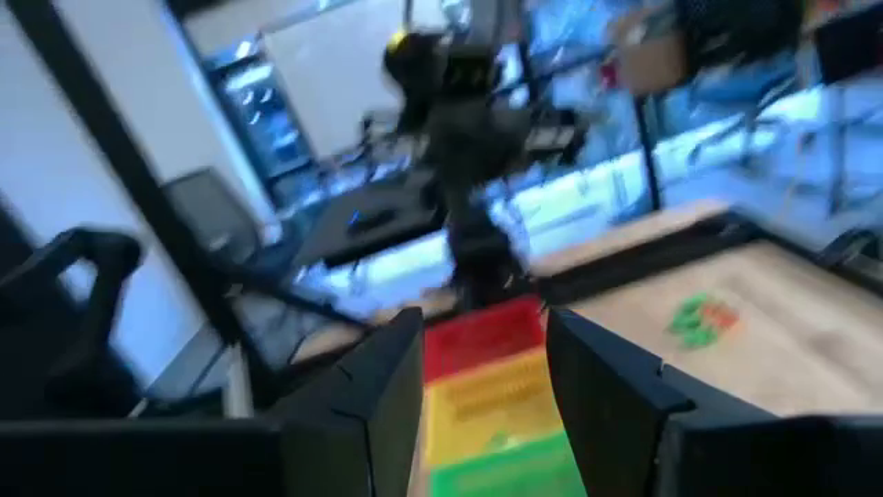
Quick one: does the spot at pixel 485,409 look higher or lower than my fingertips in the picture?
lower
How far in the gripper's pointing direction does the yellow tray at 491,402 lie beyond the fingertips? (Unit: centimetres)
approximately 29.6 cm
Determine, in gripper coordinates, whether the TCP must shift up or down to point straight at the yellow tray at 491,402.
down
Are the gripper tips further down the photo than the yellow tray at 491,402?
no
